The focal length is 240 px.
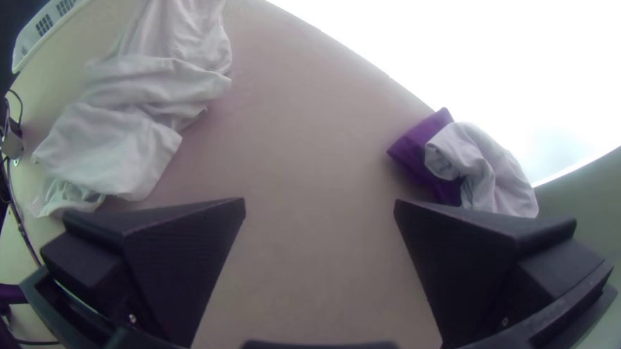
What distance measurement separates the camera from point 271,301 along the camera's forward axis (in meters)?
0.304

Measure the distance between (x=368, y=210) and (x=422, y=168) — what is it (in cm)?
11.1

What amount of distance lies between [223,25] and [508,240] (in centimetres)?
54.3

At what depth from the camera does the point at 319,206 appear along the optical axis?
1.176ft

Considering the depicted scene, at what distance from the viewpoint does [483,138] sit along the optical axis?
35.2cm

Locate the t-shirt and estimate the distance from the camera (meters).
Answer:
[116,136], 0.292 meters

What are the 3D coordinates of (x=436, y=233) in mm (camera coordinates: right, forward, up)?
(43, 75, -22)

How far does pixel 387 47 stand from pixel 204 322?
0.771 meters

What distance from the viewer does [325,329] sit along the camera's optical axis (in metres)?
0.305

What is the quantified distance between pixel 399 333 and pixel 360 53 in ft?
1.819

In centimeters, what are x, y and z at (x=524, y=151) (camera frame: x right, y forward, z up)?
(66.8, 54.3, 4.6)

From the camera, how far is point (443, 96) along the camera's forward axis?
2.026 feet

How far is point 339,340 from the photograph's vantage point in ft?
0.997

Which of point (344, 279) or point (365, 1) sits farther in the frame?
point (365, 1)

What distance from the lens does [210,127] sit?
0.352 metres

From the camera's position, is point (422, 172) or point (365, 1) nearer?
point (422, 172)

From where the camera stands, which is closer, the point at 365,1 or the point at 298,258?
the point at 298,258

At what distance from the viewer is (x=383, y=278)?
0.346 meters
